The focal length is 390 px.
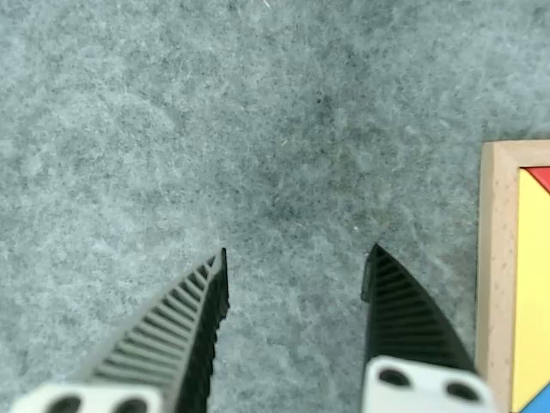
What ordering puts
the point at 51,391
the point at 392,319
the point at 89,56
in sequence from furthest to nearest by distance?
the point at 89,56
the point at 392,319
the point at 51,391

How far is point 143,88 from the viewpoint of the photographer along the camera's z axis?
0.147 m

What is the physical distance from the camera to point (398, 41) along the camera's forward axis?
149mm

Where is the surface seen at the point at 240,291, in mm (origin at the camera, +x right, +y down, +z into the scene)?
(-14, 34, 155)

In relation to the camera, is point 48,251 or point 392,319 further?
point 48,251

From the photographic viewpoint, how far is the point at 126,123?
5.83 inches

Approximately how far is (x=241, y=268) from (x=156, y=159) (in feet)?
0.176

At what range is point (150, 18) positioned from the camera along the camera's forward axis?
0.146 m

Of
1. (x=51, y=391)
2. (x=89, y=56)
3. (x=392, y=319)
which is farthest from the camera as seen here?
(x=89, y=56)

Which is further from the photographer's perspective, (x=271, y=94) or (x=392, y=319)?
(x=271, y=94)

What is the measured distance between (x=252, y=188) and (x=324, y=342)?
6.9 centimetres

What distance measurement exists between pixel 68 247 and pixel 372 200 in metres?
0.120

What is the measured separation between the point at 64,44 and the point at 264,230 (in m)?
0.102

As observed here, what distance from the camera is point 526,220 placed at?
5.84 inches

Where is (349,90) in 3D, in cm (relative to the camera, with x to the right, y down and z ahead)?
(2.9, -4.4, 15.0)

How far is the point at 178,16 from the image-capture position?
5.75 inches

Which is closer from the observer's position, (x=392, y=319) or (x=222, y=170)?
(x=392, y=319)

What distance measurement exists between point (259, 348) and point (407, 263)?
0.069 meters

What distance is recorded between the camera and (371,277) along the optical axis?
11.0cm

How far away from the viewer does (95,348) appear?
15.5cm

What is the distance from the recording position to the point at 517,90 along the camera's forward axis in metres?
0.152

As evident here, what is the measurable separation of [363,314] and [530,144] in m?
0.091

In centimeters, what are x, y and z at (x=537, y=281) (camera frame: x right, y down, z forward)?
(10.2, 3.0, 15.1)
